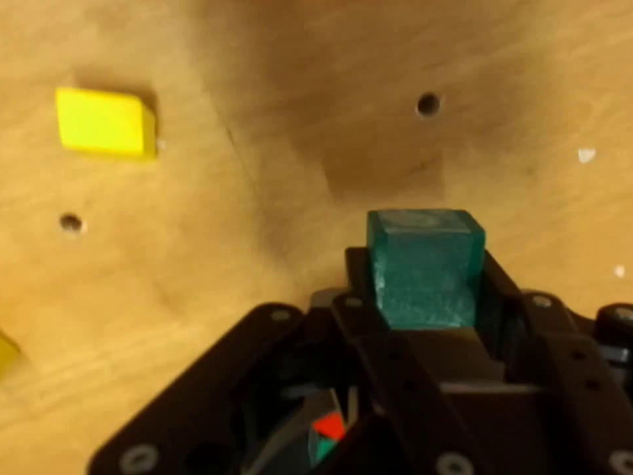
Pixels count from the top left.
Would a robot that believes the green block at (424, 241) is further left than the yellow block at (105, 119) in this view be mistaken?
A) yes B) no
A
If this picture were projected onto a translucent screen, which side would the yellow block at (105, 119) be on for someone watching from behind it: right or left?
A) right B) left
A
